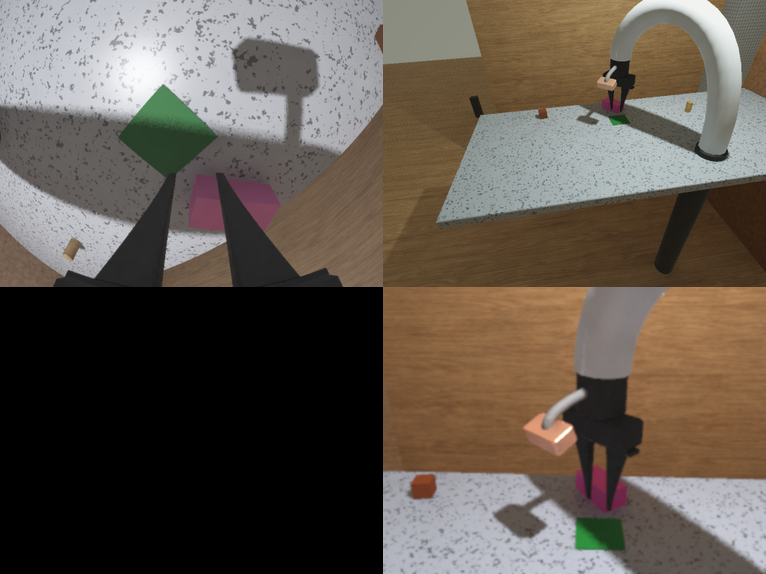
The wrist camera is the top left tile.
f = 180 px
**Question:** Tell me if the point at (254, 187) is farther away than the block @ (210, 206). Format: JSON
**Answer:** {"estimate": true}

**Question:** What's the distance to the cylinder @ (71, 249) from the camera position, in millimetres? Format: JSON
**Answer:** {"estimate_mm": 229}

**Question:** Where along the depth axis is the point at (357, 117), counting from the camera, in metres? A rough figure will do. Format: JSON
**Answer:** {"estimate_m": 0.15}

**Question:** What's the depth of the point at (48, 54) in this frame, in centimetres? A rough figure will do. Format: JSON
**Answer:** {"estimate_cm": 13}

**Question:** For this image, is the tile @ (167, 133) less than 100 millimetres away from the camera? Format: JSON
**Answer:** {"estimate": false}

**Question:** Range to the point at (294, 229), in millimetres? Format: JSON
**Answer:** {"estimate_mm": 448}

